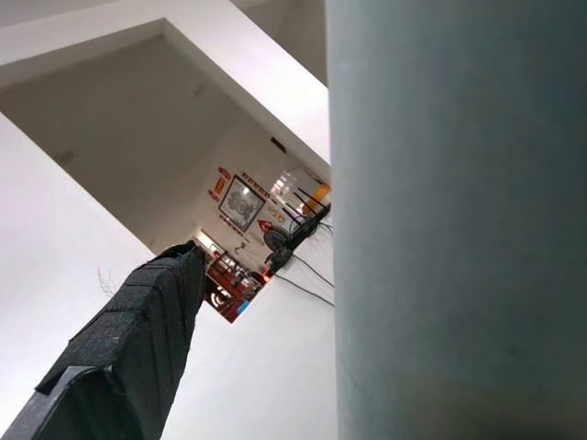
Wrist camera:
How much distance separates the camera from the point at column 161, row 407? (in mm) Reply in plain English. -> Somewhere near 75 mm.
How much distance separates the camera from the point at column 556, row 420? (in mm) Reply in plain English. -> Somewhere near 95 mm.
How much distance separates the camera from the point at column 556, row 373? (in mm) Reply in plain English. -> Somewhere near 73 mm.
How much distance separates the camera from the point at column 568, row 389? (in mm) Reply in plain English. -> Somewhere near 72 mm.
How much distance separates the camera from the point at column 549, row 269? (in mm) Reply in plain English. -> Somewhere near 86 mm.
How much distance separates the camera from the point at column 179, row 360? (in mm) Reply in plain English. -> Somewhere near 84 mm.
How far is the point at column 568, row 389 away from the point at column 549, row 269? (in mm) Reply in plain English. -> I get 27 mm.
